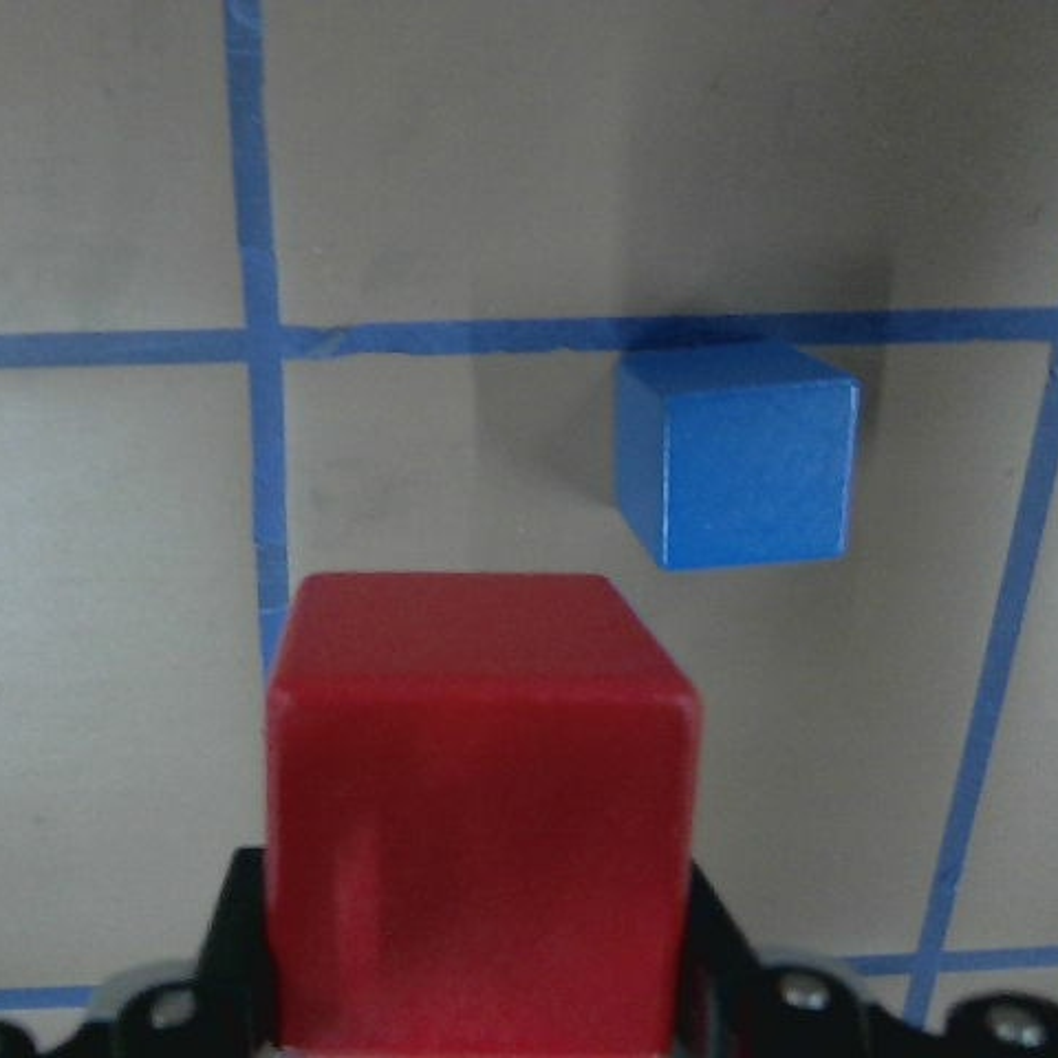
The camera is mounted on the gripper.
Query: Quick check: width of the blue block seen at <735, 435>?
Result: Probably around 6.3cm.
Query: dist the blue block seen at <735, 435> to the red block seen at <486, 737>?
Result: Roughly 16.8cm in a straight line.
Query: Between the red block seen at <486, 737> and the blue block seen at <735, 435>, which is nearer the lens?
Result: Closer: the red block
